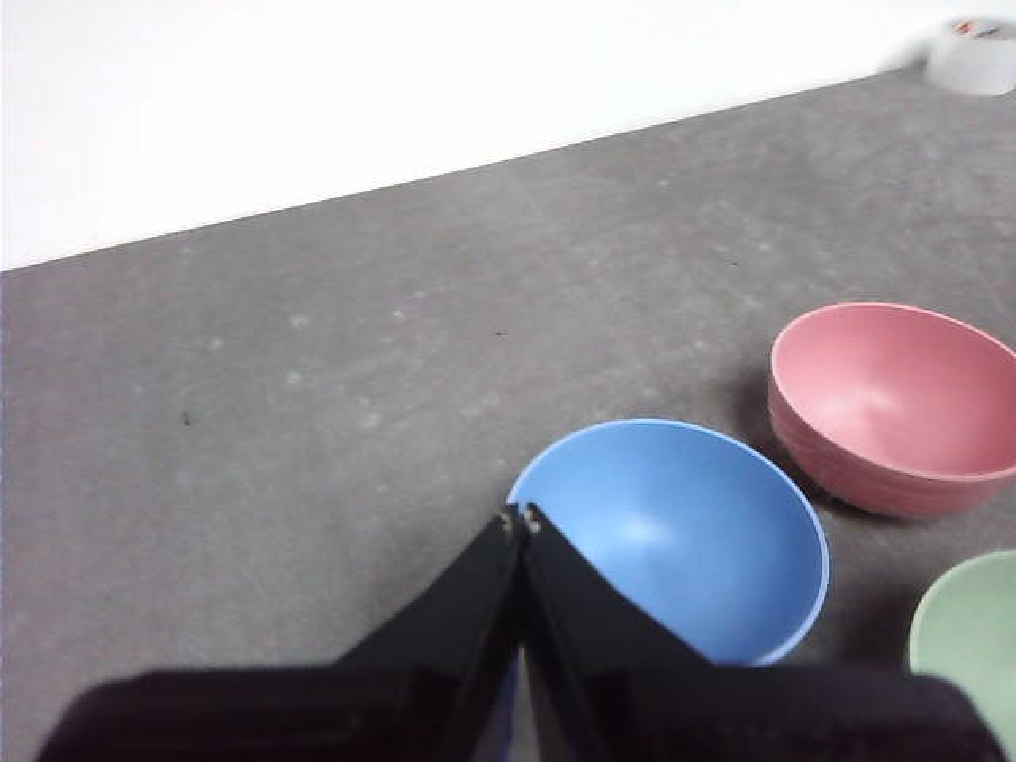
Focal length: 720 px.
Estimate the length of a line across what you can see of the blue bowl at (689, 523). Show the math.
Physical span ≈ 14.5 cm
Edges: (579, 432), (811, 622)
Apparent span = √((811 − 579)² + (622 − 432)²) = 300 px
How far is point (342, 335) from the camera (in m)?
0.59
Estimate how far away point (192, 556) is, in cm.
42.9
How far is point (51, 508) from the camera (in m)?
0.46
